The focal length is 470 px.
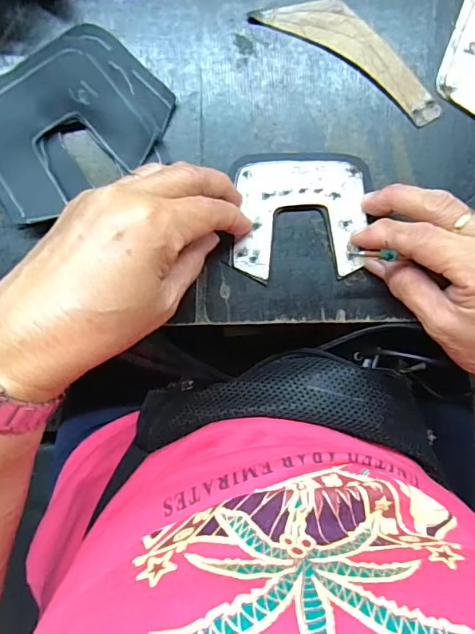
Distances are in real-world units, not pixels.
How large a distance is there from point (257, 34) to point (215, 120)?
0.057 m

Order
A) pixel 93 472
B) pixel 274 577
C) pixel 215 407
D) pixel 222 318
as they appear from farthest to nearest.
pixel 93 472 > pixel 215 407 > pixel 222 318 > pixel 274 577

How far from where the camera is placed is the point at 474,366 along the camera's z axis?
10.46 inches

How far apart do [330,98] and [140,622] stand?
0.297 meters

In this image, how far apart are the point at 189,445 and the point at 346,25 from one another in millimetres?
282

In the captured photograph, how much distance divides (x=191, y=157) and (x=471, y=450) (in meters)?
0.411

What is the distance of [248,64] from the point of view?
0.967 ft

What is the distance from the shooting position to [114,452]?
0.380 meters

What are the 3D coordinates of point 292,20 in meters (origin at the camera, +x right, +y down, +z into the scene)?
(0.034, -0.180, 0.292)

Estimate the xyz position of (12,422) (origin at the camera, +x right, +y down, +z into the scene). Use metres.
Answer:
(-0.101, 0.048, 0.219)

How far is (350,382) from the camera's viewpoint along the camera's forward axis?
32.4 cm

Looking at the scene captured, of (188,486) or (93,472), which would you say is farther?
(93,472)

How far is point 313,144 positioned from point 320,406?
0.561 ft

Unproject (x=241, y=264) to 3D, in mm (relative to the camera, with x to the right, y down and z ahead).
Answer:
(3, -33, 298)

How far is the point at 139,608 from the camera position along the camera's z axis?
0.627ft

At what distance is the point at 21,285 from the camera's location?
0.220 meters

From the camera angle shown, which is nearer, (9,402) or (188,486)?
(9,402)

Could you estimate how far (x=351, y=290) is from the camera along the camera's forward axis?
0.998 ft

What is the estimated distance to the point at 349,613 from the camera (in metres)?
0.182

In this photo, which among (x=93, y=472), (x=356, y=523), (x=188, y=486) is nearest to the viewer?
(x=356, y=523)

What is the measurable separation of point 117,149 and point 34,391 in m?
0.154

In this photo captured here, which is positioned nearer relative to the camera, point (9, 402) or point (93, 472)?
point (9, 402)

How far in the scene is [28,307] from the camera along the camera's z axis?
0.703ft
